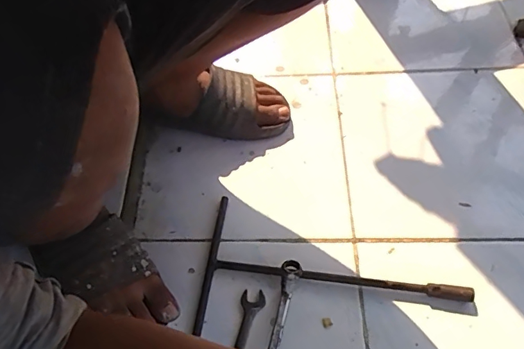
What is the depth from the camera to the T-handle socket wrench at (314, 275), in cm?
54.1
